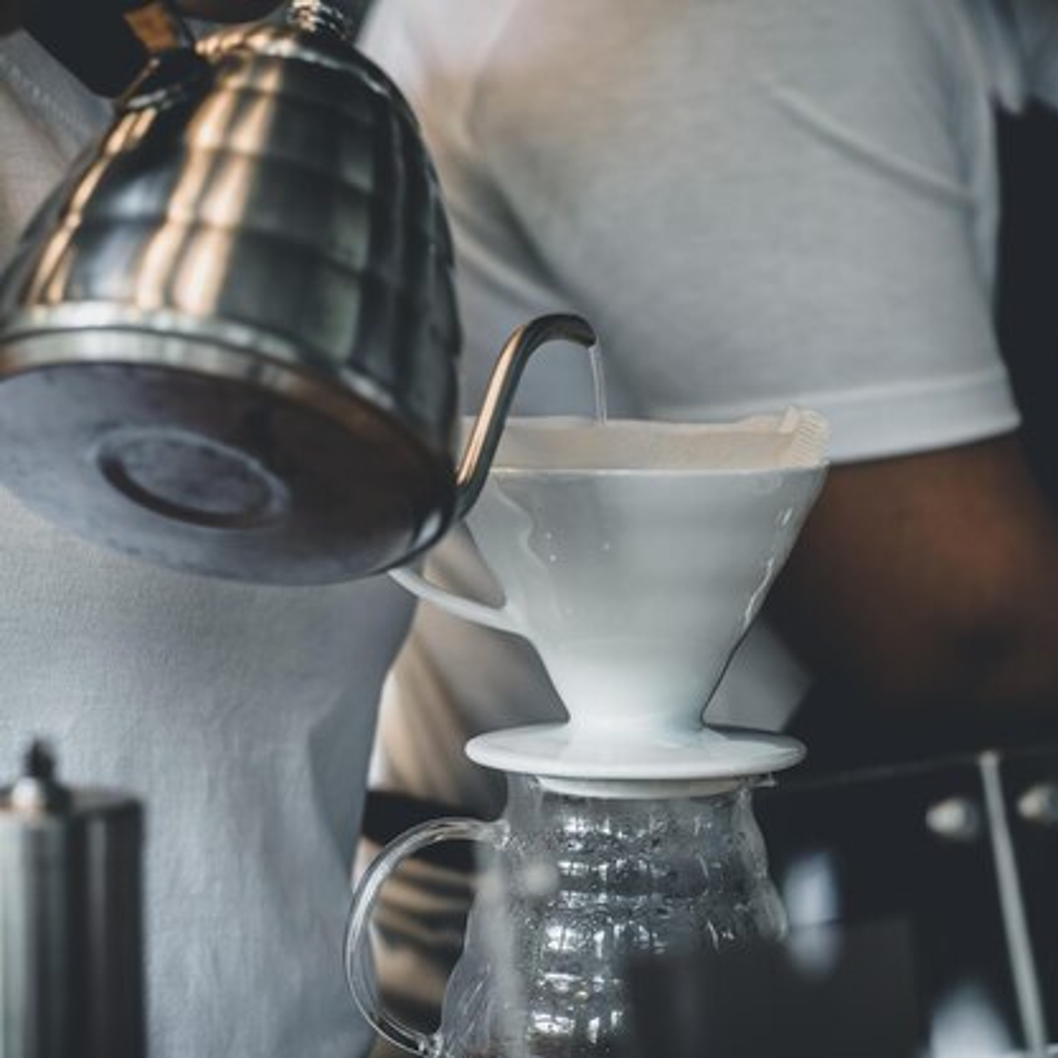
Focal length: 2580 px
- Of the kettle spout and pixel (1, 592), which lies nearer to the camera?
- The kettle spout
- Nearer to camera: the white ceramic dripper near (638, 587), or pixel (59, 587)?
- The white ceramic dripper near (638, 587)
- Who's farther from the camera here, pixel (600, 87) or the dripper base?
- Pixel (600, 87)
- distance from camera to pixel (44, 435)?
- 642 mm
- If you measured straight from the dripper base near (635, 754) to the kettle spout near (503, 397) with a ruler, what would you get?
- 110 mm
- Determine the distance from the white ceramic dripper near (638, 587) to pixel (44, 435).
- 185 mm
